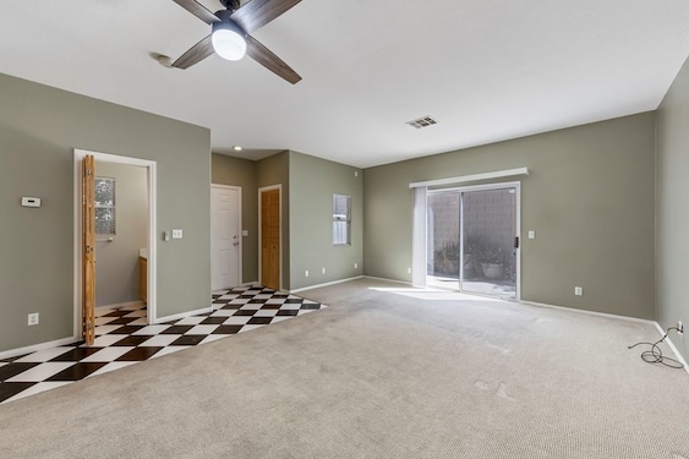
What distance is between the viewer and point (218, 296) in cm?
490

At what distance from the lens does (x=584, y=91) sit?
3.16m

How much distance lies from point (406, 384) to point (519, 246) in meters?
3.58

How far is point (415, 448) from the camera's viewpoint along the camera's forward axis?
5.16 ft

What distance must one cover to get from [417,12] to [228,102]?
2266 mm

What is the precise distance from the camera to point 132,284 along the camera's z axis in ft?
14.2

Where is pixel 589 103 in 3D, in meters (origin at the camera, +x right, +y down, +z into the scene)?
(2.93, -1.52, 3.48)

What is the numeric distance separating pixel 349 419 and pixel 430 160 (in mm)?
5107

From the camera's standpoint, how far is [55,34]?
2075mm

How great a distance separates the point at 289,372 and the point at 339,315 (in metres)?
1.62

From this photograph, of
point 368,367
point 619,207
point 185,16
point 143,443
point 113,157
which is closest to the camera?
point 143,443

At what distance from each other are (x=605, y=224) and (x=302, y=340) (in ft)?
14.4

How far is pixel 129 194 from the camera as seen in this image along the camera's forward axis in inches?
170

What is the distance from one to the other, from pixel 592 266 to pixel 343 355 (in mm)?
3876

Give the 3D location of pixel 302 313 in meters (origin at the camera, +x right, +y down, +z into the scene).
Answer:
(-0.62, 1.23, 3.99)

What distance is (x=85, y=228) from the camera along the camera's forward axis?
9.21 feet

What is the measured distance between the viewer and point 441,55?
95.9 inches

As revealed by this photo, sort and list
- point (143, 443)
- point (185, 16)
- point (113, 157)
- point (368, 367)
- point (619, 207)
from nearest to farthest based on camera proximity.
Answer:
point (143, 443) → point (185, 16) → point (368, 367) → point (113, 157) → point (619, 207)

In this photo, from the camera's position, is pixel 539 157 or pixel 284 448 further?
pixel 539 157

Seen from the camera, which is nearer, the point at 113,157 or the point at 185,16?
the point at 185,16

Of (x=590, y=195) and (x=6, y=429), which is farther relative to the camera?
(x=590, y=195)

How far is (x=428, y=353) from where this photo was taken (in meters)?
2.78

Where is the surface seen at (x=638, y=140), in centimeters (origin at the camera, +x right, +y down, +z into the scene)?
(381, -116, 378)
